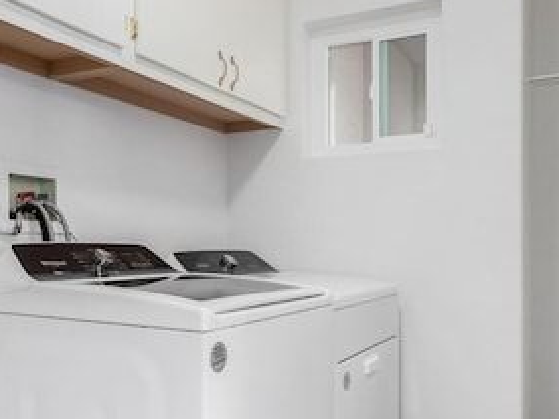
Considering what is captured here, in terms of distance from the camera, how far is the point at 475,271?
2.42 meters

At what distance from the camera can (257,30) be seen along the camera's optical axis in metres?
2.46

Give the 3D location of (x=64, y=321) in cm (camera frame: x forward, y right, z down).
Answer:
(133, -49, 25)

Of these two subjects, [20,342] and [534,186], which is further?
[534,186]

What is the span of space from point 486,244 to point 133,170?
53.5 inches

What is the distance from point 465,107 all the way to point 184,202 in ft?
3.81

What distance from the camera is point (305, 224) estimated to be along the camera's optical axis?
2710 millimetres

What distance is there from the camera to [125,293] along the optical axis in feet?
4.20

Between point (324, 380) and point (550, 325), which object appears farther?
point (550, 325)

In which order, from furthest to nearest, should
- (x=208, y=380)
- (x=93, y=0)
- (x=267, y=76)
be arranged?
(x=267, y=76) > (x=93, y=0) > (x=208, y=380)

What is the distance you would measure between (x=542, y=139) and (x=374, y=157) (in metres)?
0.84

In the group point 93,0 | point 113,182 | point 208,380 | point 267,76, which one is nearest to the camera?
point 208,380

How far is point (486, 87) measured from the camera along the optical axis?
2421 mm

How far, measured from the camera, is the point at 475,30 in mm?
2452

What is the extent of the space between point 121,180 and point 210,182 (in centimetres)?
64

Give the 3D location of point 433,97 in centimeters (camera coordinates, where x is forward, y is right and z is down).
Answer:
(259, 61, -45)

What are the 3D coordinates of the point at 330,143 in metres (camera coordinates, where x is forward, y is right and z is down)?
(2.78, 0.22, -0.29)

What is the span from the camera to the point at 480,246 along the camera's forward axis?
94.8 inches

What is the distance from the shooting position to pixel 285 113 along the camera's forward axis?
2699 mm

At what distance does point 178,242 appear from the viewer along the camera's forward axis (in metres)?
2.46

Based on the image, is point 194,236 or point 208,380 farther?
point 194,236

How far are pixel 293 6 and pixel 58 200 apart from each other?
1.45m

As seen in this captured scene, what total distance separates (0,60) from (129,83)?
1.48ft
